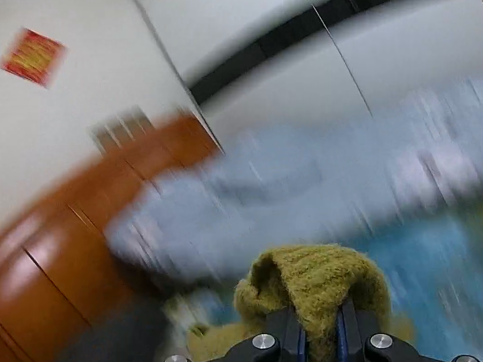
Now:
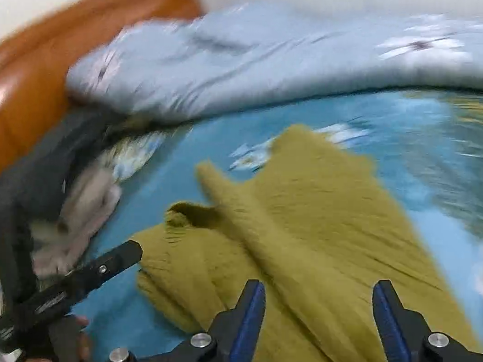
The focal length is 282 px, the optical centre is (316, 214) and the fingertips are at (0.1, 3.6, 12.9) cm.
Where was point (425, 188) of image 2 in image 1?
[458, 327]
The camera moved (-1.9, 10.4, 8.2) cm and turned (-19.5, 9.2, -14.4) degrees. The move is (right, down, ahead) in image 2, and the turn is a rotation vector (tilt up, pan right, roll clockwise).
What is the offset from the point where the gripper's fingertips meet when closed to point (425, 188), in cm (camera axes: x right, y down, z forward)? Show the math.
Same point in image 1: (458, 327)
Lens distortion: too large to triangulate
Depth ≈ 32.4 cm
Right of the camera ≈ 13.2 cm
Down from the camera ≈ -3.2 cm
From the fingertips = (right, down, depth) - fingertips = (13.2, -3.2, 32.4) - (0.1, 3.6, 12.9) = (13.1, -6.8, 19.5) cm
Is that point where the fingertips would close? no
